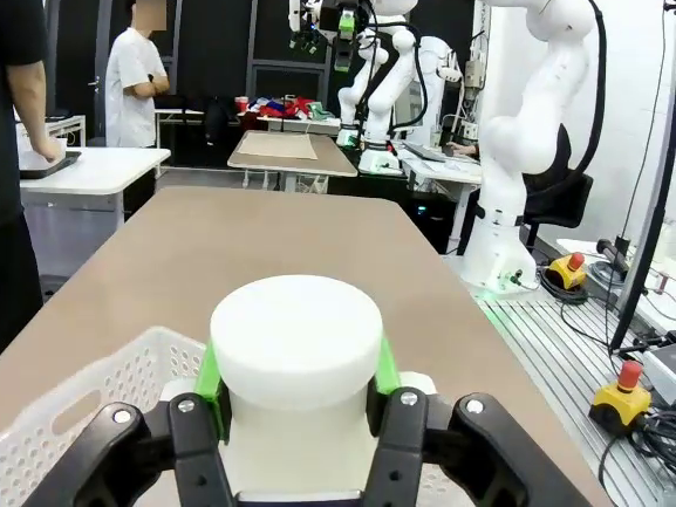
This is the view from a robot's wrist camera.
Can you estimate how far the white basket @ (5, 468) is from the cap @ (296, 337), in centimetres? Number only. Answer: 24.4
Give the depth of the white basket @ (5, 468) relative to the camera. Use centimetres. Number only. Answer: 19.5
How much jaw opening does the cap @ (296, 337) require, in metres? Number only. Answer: 0.044
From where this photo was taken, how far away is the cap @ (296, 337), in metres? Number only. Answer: 0.107
